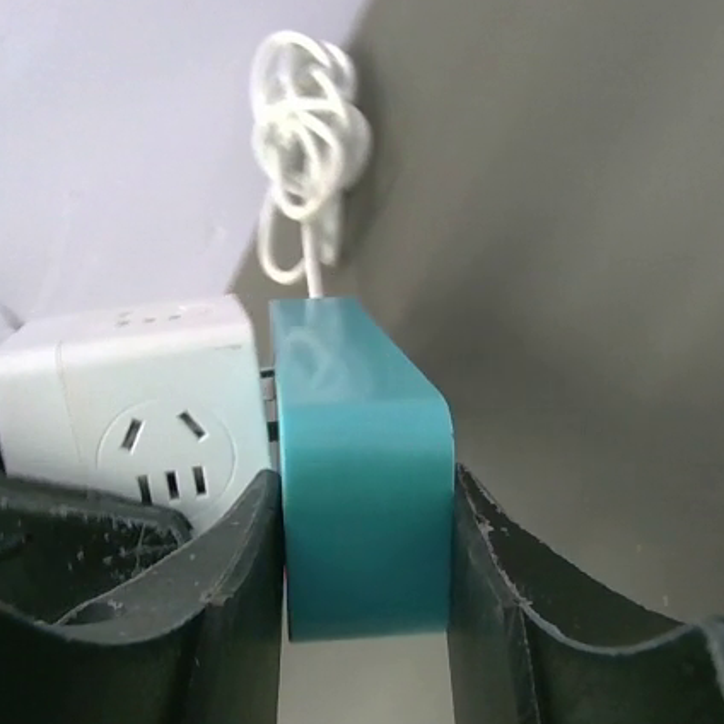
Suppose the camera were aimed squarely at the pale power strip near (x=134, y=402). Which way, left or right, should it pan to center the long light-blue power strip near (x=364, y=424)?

right

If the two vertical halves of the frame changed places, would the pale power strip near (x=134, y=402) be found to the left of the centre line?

no

